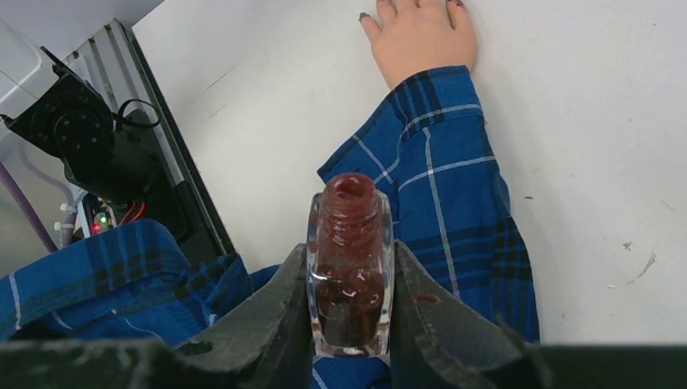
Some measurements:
Input: Checking: how far is pixel (347, 104) from my camera right now? Tell me briefly.
Output: I'd estimate 436 mm.
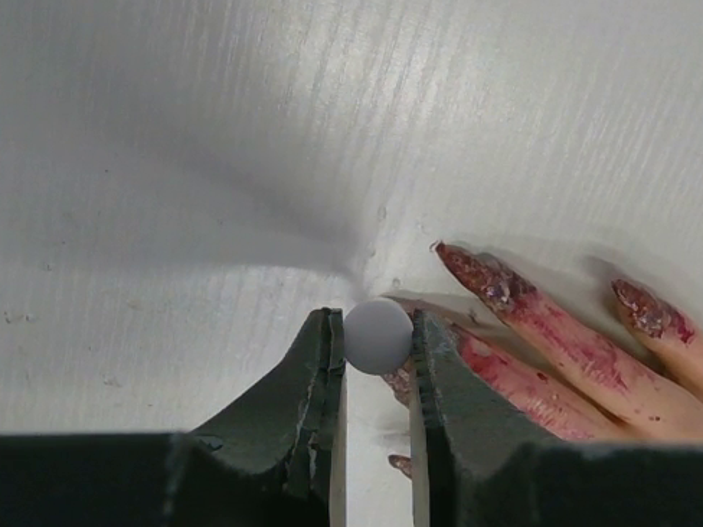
Input: Checking: how far is pixel (406, 272) from my camera right now? Tell me briefly.
Output: I'd estimate 179 mm.
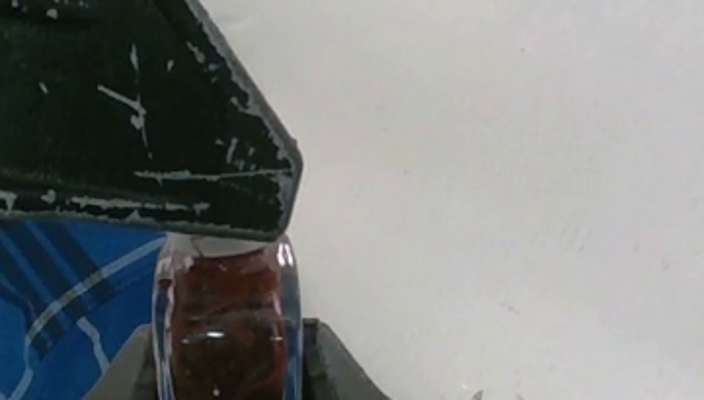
Input: Checking: how far is pixel (389, 73) from my camera right now? Tell me briefly.
Output: I'd estimate 361 mm.
